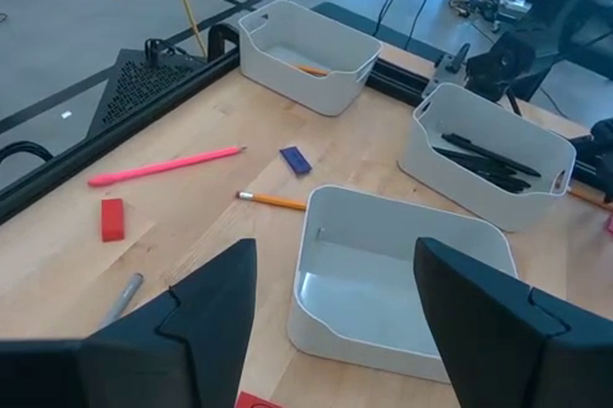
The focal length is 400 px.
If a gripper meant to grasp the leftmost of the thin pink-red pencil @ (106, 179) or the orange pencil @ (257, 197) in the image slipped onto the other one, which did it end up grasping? the orange pencil
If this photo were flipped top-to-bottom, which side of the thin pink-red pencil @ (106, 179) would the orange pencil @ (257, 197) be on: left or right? right
